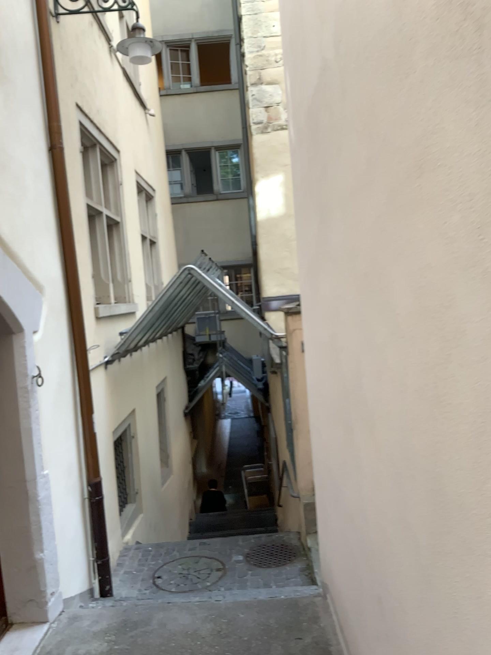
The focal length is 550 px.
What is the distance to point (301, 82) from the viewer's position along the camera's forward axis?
2.92 metres

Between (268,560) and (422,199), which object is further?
(268,560)

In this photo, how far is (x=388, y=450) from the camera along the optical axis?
5.51 feet

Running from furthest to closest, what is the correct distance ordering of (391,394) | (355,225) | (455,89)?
(355,225), (391,394), (455,89)

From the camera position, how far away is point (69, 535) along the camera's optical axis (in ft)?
12.4

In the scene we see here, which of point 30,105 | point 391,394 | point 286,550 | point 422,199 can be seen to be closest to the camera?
point 422,199

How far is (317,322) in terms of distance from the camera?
2939 mm

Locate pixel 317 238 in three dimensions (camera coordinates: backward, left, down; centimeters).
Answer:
(-275, -35, -44)

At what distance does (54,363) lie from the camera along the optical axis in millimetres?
3969

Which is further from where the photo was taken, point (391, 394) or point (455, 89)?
point (391, 394)

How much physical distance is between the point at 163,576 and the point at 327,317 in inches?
112

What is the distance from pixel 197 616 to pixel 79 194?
127 inches

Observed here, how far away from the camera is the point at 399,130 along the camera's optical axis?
4.37ft

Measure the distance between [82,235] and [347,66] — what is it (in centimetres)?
313

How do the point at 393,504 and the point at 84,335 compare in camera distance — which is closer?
the point at 393,504

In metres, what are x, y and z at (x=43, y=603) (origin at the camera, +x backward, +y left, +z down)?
(-3.32, 1.23, 1.68)

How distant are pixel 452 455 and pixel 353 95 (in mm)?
1183

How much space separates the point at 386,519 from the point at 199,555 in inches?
143

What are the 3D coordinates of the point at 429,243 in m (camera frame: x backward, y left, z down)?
(-1.19, -0.40, -0.18)

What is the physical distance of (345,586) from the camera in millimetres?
2633

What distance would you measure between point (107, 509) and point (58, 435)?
104 centimetres

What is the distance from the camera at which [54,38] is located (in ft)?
13.5

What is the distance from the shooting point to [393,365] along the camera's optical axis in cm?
155
